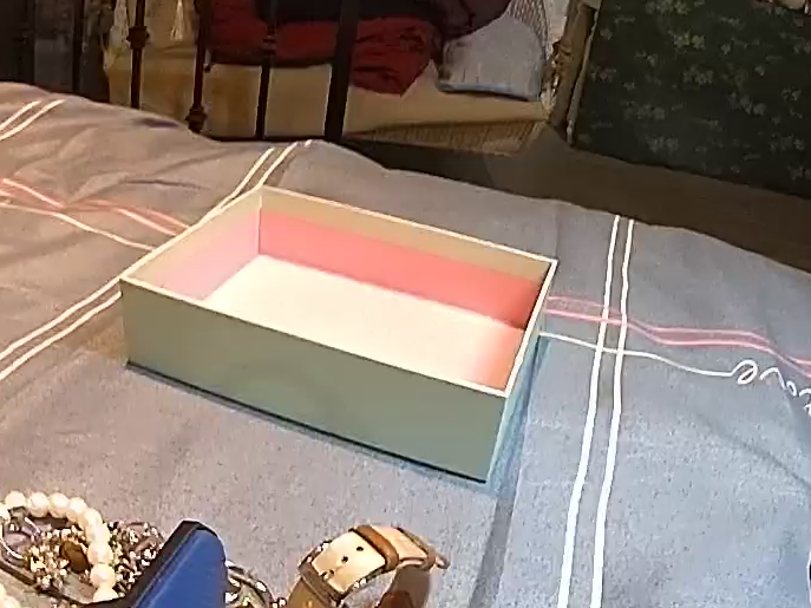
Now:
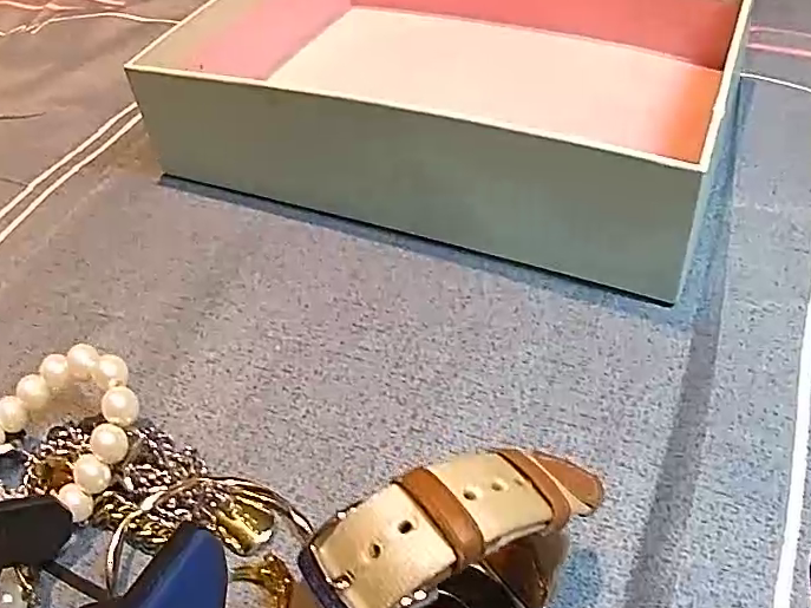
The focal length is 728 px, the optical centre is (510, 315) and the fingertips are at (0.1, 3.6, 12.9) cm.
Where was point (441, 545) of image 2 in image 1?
[378, 558]
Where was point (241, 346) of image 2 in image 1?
[207, 484]
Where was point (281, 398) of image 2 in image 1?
[238, 518]
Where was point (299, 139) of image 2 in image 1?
[245, 353]
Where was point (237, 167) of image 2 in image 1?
[193, 366]
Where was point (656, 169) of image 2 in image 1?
[476, 394]
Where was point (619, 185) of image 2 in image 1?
[450, 404]
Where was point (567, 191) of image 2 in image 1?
[417, 406]
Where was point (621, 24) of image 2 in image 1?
[456, 292]
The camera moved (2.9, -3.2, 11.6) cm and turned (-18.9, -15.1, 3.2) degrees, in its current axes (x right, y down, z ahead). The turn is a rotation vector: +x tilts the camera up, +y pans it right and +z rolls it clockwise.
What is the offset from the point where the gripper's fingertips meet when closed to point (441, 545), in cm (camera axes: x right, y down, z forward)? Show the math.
Match in image 1: (378, 558)
Lens distortion: small
Corrected for the turn = (378, 558) rotated by (18.9, 15.1, -3.2) degrees = (581, 308)
Shift in y = 308 - 545 = -237 px
Pixels from centre = 308 - 315 = -7 px
Depth = (focal length * move down - pixels from centre * move ahead) / shift = (728 * (-3.2) - (-7) * 11.6) / (-237) = (-2329.6 - (-81.2)) / (-237) = -2248.4 / (-237) = 9.5 cm
Right of the camera = (x - centre x) * depth / focal length = (441 - 510) * 9.5 / 728 = -0.9 cm
Down from the camera = (y - centre y) * depth / focal length = (545 - 315) * 9.5 / 728 = 3.0 cm
Offset = (right, down, depth) - fingertips = (-0.9, 3.0, 9.5) - (0.1, 3.6, 12.9) = (-1.0, -0.6, -3.4) cm
If I closed now, would that point be between the fingertips? maybe
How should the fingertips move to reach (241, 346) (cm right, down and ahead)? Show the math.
Match in image 1: (207, 484)
Lens distortion: too large to triangulate
Estimated depth ≈ 19.6 cm
Right of the camera ≈ -7.6 cm
Down from the camera ≈ 0.9 cm
Offset = (right, down, depth) - fingertips = (-7.6, 0.9, 19.6) - (0.1, 3.6, 12.9) = (-7.7, -2.7, 6.7) cm
If I closed now, would that point be between the fingertips? no
